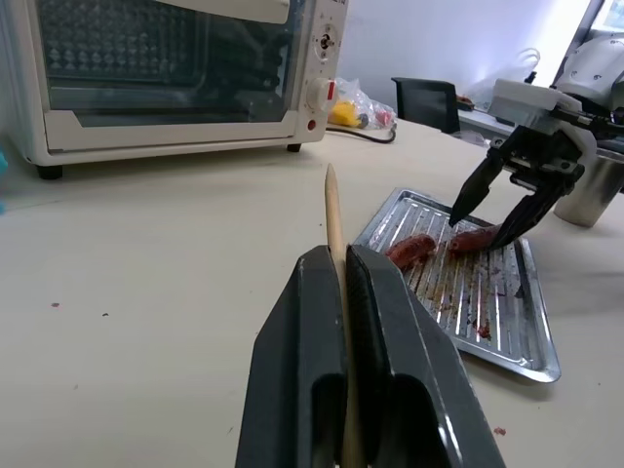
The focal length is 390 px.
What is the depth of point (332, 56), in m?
0.452
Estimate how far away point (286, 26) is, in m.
0.397
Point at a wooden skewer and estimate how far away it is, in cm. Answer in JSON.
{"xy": [354, 431], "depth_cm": 6.6}
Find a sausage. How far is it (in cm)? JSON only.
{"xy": [412, 249], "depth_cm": 30.1}
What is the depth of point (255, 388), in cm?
6.1
